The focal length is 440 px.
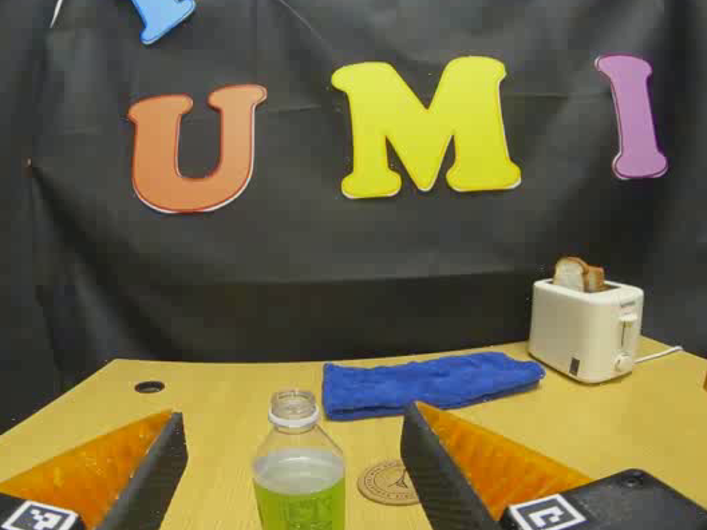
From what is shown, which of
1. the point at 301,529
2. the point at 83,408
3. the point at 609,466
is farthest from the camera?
the point at 83,408

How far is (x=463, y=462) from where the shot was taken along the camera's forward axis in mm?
114

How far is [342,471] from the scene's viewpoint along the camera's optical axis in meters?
0.213

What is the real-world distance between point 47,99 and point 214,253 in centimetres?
56.8

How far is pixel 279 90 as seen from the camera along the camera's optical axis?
2.462ft

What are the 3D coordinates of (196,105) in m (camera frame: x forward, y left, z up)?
(0.755, 0.306, 0.363)

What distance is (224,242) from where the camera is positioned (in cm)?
75.4

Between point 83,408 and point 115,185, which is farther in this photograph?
point 115,185

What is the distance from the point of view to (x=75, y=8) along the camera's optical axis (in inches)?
28.19

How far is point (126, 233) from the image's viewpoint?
2.435ft

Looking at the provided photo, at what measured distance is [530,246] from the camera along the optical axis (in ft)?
2.473

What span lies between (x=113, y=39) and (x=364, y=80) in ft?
1.975

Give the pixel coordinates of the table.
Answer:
[639, 445]

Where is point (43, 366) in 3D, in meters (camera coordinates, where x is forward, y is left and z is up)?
(0.696, 0.629, -0.254)

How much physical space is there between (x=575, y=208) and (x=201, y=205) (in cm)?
71.4

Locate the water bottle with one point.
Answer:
[301, 489]

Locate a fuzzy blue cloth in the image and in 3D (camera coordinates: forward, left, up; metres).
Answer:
(431, 382), at (0.612, -0.120, -0.198)

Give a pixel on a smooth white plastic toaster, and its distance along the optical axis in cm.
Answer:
(584,329), 57.9 cm

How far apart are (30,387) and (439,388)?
77.8cm

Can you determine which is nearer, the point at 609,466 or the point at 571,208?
the point at 609,466

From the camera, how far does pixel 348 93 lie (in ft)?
2.409
